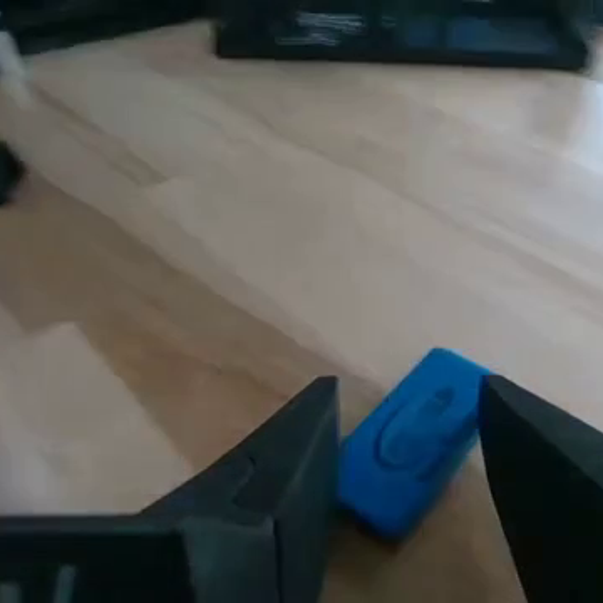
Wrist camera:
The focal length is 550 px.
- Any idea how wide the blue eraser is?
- ~2.0 cm
